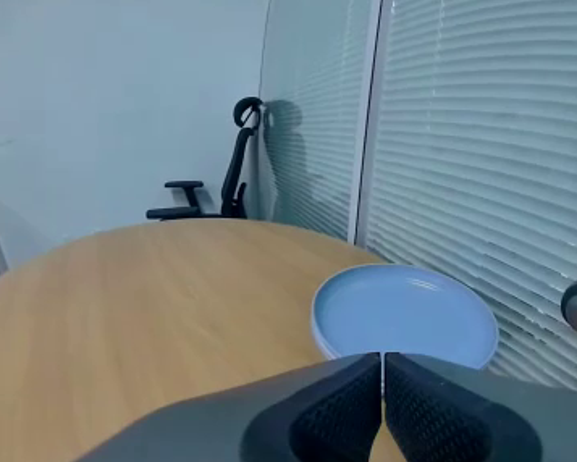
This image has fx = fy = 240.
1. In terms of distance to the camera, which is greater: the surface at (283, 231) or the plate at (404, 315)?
surface at (283, 231)
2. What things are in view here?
Table, plate, chair, blinds, wall and gripper
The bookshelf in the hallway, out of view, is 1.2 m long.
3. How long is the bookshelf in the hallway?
1.2 m
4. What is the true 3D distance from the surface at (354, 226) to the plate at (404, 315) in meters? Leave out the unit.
0.345
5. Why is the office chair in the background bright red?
The office chair is actually black, not red.
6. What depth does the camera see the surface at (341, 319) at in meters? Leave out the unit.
0.345
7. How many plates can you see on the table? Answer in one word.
One
